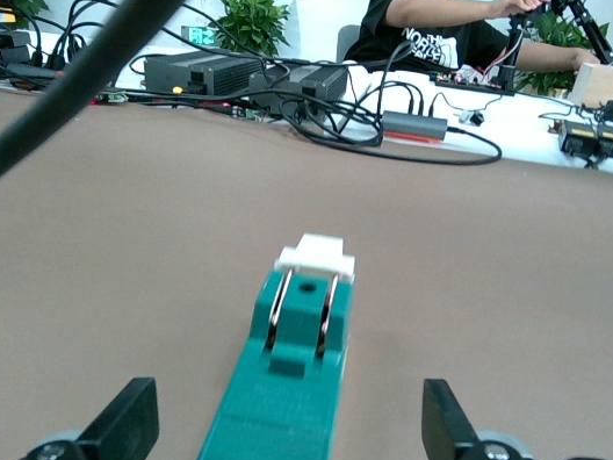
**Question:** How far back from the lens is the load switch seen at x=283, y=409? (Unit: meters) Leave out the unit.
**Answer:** 0.165

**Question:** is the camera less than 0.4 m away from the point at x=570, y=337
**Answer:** yes

